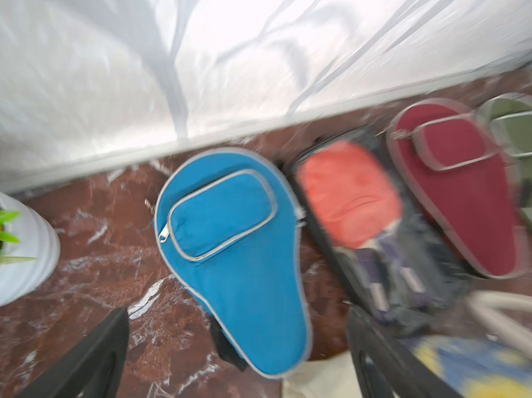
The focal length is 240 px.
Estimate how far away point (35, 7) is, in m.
0.178
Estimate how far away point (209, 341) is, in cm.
31.8
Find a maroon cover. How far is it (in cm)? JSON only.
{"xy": [450, 162], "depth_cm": 37.6}
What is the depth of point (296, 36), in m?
0.289
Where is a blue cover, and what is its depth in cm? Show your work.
Pixel: (228, 204)
Opposite edges: (182, 165), (310, 329)
Size in the image = sqrt((310 - 182)^2 + (329 - 165)^2) = 208 px
Actual size ≈ 27.2 cm
Depth = focal length * actual size / size in the image = 240 * 27.2 / 208 = 31.4 cm
